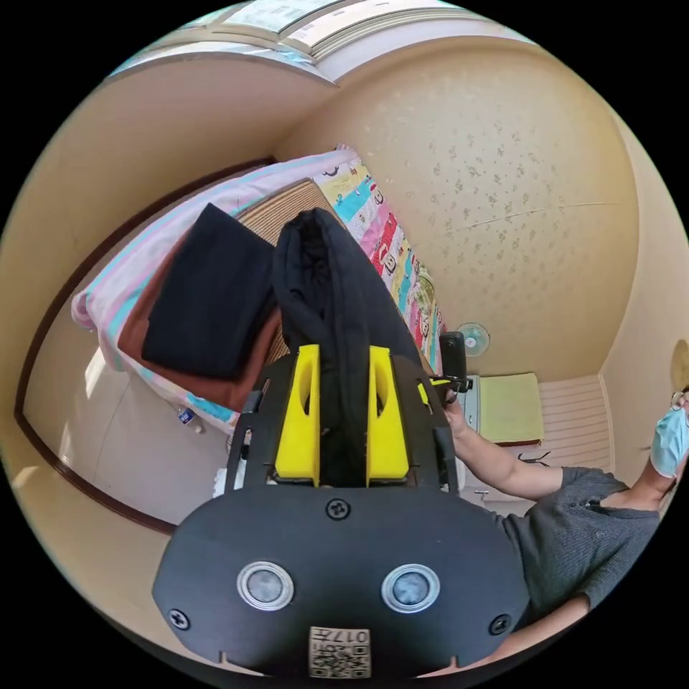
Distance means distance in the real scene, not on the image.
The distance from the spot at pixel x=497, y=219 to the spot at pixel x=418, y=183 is 64.5 centimetres.
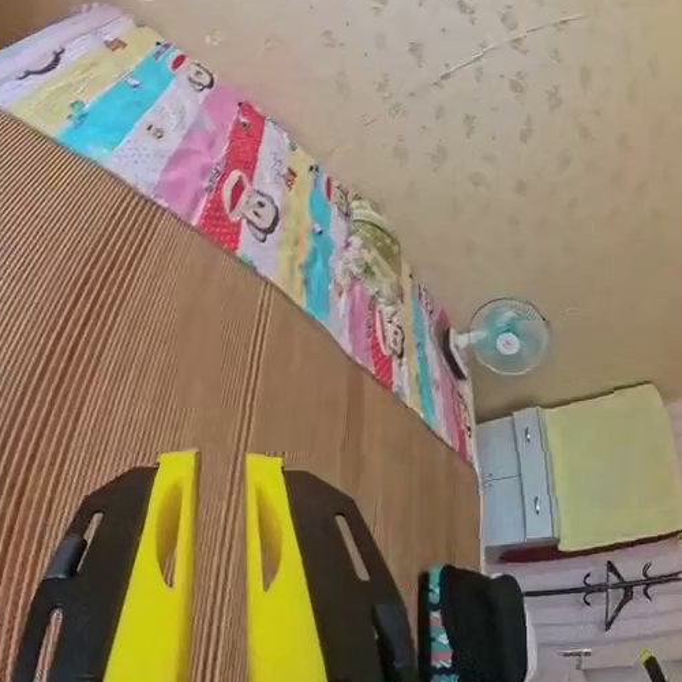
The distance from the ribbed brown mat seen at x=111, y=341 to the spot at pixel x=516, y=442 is 261.2 centimetres.
